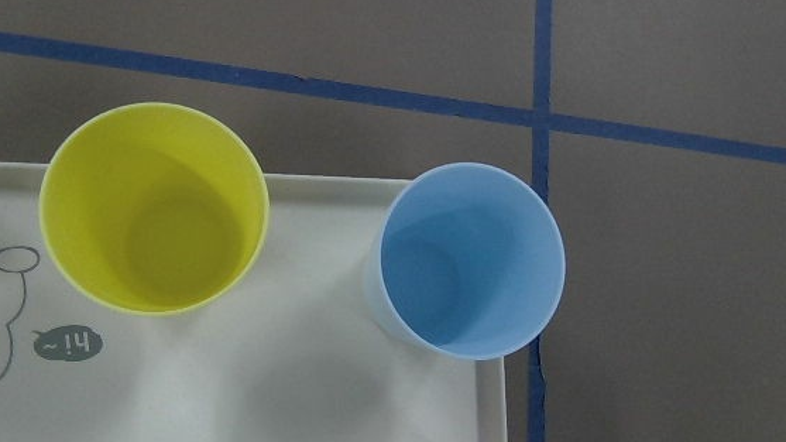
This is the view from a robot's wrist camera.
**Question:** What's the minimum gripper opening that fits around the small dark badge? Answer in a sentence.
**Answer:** Side to side, the width of the small dark badge is about 16 mm.

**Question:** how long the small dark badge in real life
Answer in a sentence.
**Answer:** The longest measurement of the small dark badge is around 29 mm.

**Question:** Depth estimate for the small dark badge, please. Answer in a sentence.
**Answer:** The camera is separated from the small dark badge by 294 mm.

